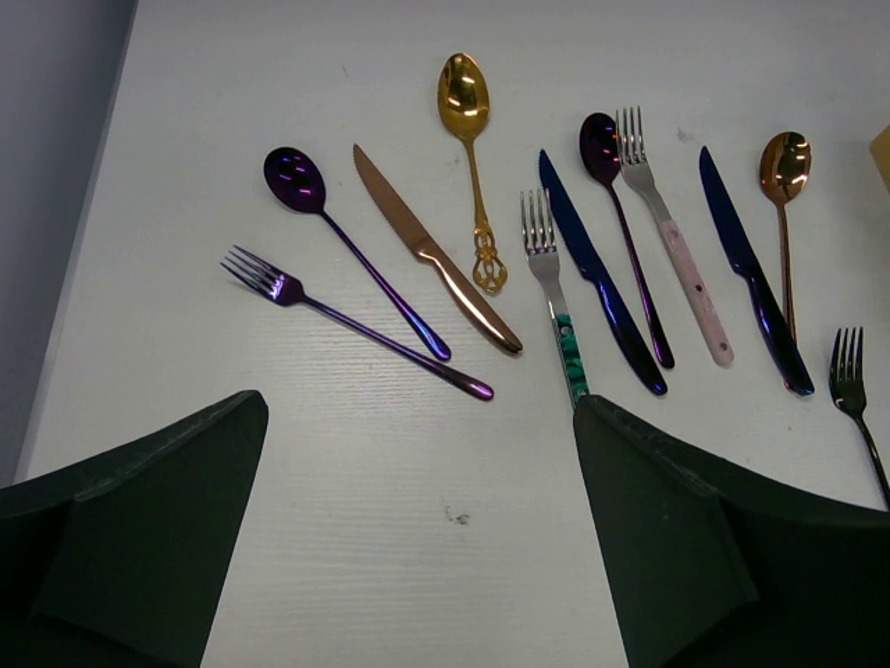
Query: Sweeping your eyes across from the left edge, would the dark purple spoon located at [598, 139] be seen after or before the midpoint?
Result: after
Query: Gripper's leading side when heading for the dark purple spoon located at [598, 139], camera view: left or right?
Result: right
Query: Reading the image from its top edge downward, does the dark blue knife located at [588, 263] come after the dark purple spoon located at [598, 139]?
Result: yes
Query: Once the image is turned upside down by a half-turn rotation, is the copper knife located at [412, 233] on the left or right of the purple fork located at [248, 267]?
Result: left
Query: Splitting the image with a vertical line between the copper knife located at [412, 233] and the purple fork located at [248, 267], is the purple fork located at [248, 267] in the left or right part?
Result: left
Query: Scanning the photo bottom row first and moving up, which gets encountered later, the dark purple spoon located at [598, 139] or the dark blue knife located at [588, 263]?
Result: the dark purple spoon
